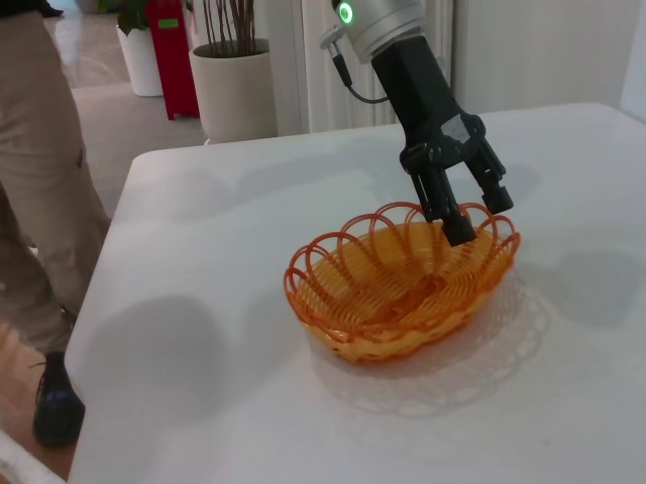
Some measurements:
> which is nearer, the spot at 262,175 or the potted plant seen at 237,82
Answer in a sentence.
Out of the spot at 262,175 and the potted plant seen at 237,82, closest to the camera is the spot at 262,175.
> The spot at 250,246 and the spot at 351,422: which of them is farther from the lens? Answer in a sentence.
Checking the spot at 250,246 against the spot at 351,422, the farther from the camera turns out to be the spot at 250,246.
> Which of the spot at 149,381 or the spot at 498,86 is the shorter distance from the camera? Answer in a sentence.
Of the spot at 149,381 and the spot at 498,86, nearest the camera position is the spot at 149,381.
